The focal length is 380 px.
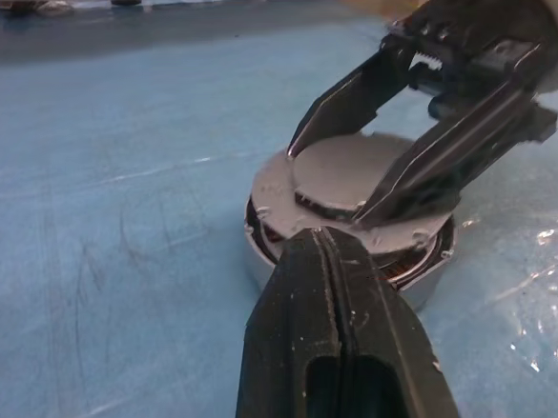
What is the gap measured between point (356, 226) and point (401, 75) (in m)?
0.091

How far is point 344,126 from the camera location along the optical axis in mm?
185

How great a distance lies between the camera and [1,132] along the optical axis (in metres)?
0.285

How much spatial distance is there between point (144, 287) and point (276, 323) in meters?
0.126

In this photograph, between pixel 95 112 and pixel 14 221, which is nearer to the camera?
pixel 14 221

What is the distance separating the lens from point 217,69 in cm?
39.1

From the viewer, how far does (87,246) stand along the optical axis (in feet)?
0.636

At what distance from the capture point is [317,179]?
158 millimetres

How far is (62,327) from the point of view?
0.157 m

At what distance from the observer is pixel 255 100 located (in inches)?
13.05

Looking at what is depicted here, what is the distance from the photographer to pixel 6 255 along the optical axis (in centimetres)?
18.7

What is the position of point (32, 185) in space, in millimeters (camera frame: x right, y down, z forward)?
(-158, -15, 234)

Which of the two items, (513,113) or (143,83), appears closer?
(513,113)

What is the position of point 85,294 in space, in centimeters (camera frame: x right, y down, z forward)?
(-9.0, 4.0, 17.0)

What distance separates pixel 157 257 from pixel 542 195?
0.233 metres

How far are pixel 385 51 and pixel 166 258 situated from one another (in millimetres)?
148

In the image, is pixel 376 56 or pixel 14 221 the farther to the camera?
pixel 14 221

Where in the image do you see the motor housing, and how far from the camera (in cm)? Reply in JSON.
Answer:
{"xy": [428, 265], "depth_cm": 14.1}
